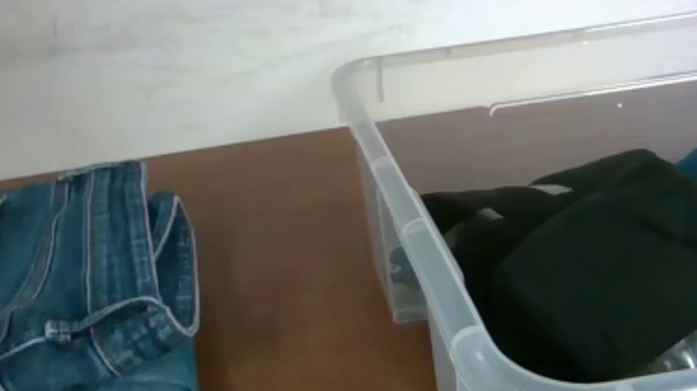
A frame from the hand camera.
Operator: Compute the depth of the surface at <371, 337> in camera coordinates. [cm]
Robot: It's about 35.5 centimetres away.
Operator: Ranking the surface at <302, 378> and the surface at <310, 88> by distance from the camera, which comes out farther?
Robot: It would be the surface at <310, 88>.
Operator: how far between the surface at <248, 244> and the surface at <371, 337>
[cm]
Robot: Best guess: 14.0 centimetres.
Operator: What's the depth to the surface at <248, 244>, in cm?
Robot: It's 45.2 centimetres away.
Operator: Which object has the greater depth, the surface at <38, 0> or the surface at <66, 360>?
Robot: I think the surface at <38, 0>.
